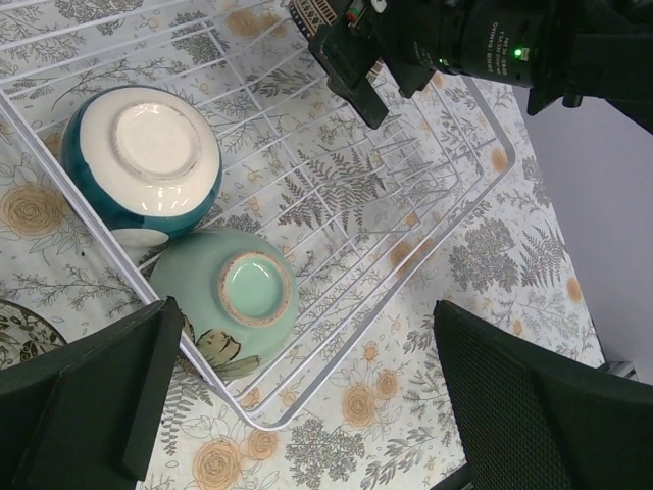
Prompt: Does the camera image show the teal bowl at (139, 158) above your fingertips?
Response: yes

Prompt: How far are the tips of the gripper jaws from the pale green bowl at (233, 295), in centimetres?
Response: roughly 15.0 cm

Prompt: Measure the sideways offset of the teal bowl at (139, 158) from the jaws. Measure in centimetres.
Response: left 10.6 cm

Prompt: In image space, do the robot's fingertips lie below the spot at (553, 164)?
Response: yes

